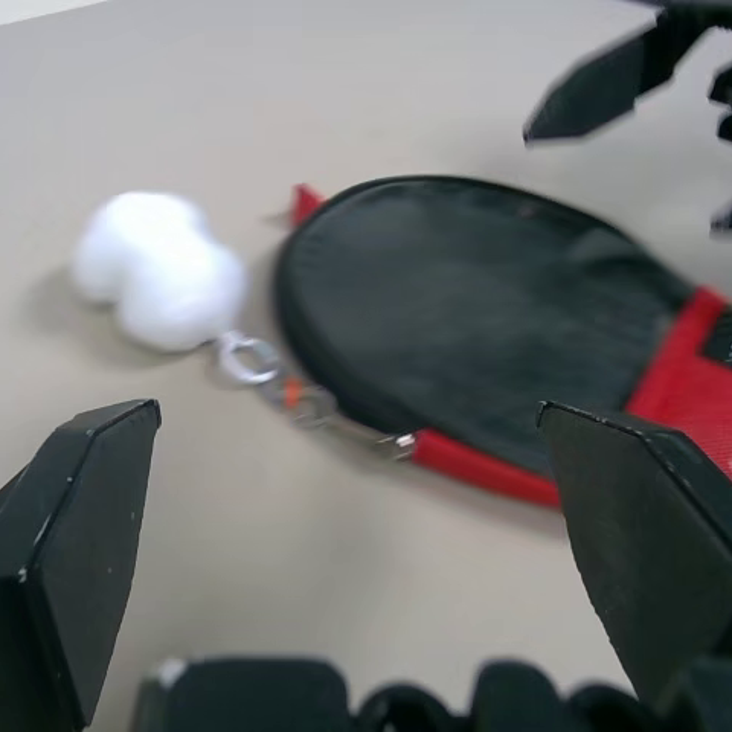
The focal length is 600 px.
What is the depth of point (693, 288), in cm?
27.6
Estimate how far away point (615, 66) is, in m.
0.23
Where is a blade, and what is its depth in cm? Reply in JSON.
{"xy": [598, 92], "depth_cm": 23.2}
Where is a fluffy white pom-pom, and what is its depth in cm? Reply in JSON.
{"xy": [147, 258], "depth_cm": 21.0}
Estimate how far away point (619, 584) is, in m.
0.08
